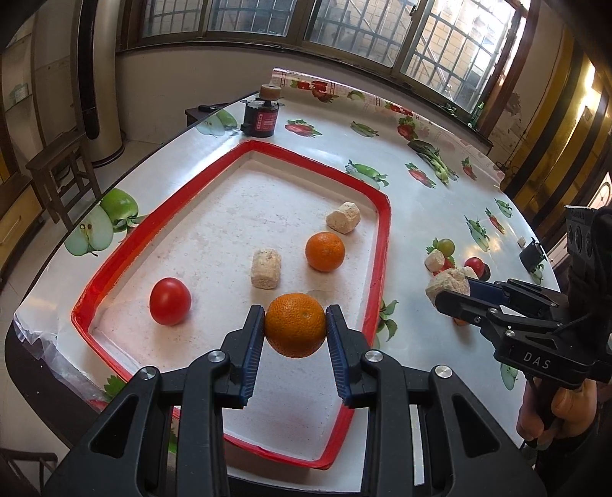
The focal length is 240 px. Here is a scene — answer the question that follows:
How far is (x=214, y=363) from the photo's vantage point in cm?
7.2

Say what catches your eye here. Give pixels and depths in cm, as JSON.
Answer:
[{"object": "table", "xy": [428, 199], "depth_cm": 37.9}, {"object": "dark jar", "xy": [262, 115], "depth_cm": 33.6}, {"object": "tomato", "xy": [169, 301], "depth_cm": 14.1}, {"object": "red tray", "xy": [383, 245], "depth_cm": 23.0}]

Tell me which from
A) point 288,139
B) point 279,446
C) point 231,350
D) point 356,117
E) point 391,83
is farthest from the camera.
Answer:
point 391,83

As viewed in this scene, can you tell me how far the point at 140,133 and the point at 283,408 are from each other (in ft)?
7.112

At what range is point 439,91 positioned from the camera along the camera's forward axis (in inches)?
42.19

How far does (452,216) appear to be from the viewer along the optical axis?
0.367 metres

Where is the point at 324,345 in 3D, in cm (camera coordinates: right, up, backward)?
(2.4, -7.5, -17.4)

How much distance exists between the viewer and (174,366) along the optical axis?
137mm

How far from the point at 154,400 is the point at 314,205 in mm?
255

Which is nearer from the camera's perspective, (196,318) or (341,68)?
(196,318)

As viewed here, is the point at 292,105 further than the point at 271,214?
Yes

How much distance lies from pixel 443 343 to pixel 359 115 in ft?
1.989

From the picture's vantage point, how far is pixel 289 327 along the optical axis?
10.8 centimetres

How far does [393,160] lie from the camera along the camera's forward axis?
443mm

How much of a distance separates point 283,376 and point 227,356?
95 millimetres

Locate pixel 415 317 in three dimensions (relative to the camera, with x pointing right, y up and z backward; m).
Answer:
(0.125, -0.069, -0.213)

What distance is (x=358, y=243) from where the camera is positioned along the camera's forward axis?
10.05 inches

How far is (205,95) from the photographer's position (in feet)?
4.074
